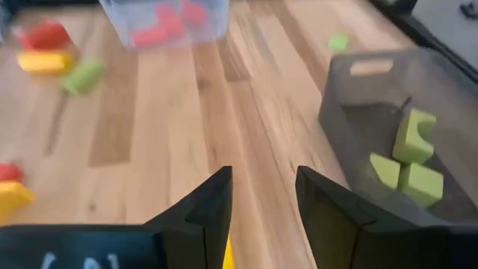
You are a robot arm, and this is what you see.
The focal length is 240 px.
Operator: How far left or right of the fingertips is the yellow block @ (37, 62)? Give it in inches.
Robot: I'd say 12.0 in left.
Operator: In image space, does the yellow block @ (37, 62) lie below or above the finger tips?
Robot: The yellow block @ (37, 62) appears above the finger tips in the image.
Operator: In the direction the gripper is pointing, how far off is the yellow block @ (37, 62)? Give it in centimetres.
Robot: Roughly 26.3 cm ahead of the tips.
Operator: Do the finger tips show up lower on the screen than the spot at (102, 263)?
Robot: No.
